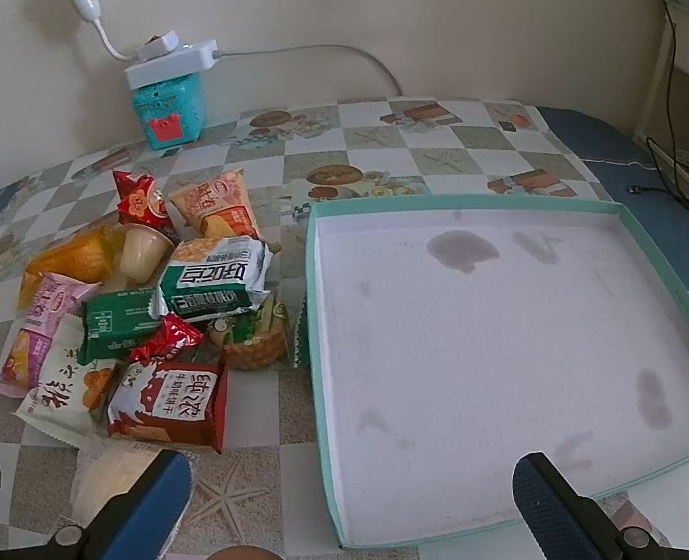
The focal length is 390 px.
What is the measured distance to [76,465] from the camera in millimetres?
177

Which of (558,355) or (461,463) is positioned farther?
(558,355)

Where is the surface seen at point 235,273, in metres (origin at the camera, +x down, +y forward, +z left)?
(-0.005, 0.217, 0.062)

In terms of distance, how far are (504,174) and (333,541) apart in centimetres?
35.9

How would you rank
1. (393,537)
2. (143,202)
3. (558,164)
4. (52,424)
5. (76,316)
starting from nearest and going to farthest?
(393,537) → (52,424) → (76,316) → (143,202) → (558,164)

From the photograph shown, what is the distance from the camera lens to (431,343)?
0.231 m

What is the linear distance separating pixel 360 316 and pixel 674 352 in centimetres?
24.7

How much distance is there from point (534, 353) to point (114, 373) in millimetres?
268

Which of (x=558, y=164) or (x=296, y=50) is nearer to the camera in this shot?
(x=558, y=164)

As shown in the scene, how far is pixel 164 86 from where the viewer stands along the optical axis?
1.298 ft

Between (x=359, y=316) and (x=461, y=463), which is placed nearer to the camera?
(x=461, y=463)

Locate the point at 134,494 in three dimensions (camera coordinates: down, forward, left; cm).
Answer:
(4.9, 7.2, 5.0)

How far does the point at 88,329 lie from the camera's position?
199mm

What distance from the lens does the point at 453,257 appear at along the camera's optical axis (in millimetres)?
282

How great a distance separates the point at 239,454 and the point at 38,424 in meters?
0.133

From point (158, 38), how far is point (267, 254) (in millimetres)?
340

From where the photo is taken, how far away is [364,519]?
162 mm

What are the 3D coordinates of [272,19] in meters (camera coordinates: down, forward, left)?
(-0.339, 0.413, 0.091)

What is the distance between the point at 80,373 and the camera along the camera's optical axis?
0.199m

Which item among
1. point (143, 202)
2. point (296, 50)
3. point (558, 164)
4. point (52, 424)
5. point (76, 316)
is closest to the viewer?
point (52, 424)

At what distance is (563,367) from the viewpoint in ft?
0.704

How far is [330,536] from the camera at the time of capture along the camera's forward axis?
0.158 metres

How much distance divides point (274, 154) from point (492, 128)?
0.269m
